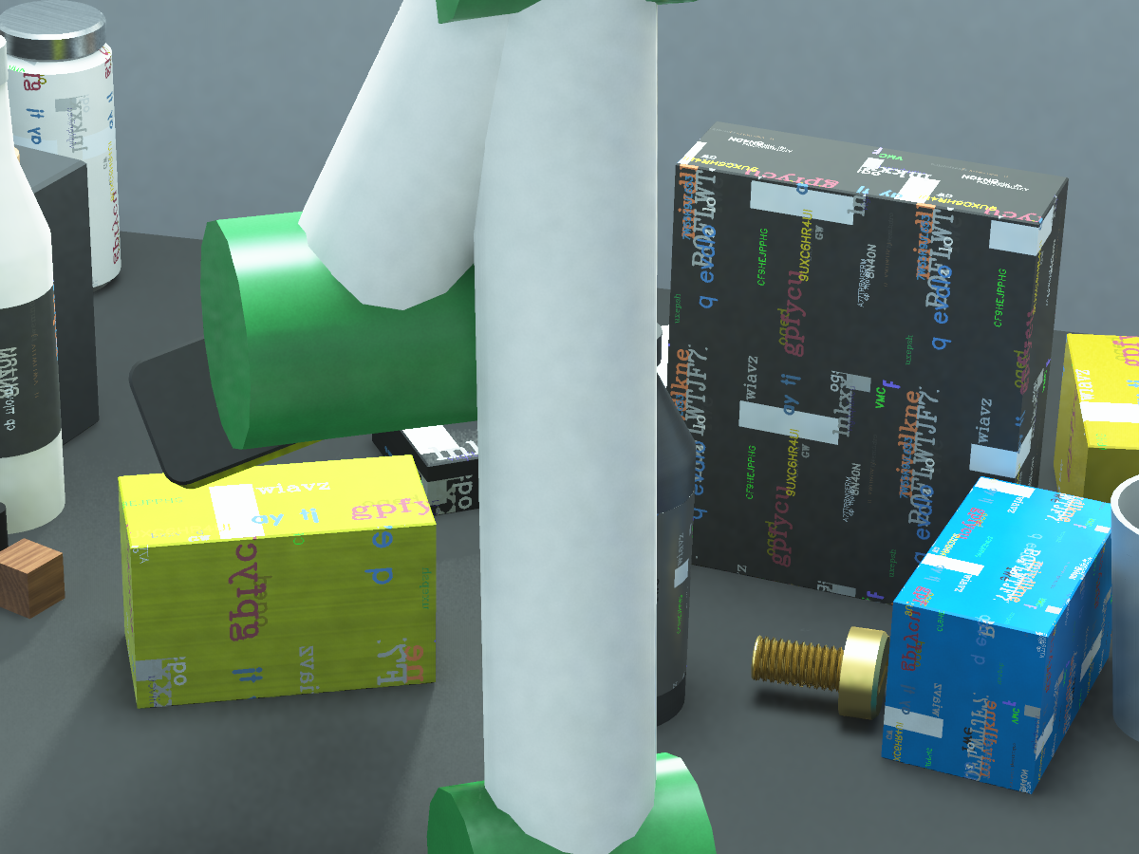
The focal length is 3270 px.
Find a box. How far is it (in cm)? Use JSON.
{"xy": [853, 348], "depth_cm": 143.0}
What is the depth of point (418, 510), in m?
1.384
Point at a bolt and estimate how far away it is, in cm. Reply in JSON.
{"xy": [830, 668], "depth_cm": 138.5}
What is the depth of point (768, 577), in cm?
149.6
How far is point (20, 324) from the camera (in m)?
1.476
